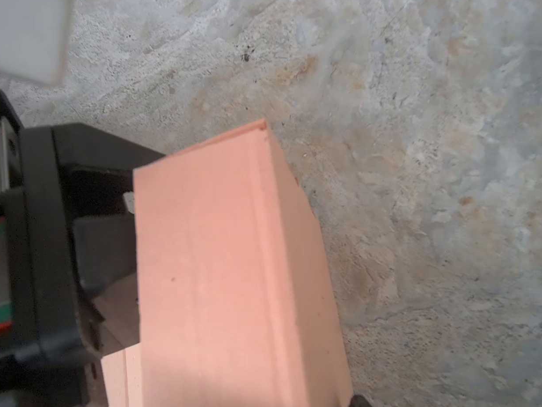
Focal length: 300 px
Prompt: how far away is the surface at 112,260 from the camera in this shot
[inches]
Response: 2.9 in

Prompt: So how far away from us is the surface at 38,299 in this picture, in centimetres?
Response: 6.4 cm

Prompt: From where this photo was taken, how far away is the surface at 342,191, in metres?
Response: 0.172 m

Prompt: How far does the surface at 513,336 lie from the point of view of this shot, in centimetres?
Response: 13.3 cm

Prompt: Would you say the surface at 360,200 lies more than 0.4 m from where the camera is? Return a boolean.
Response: false

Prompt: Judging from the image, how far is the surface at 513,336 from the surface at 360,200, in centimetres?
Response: 8.9 cm

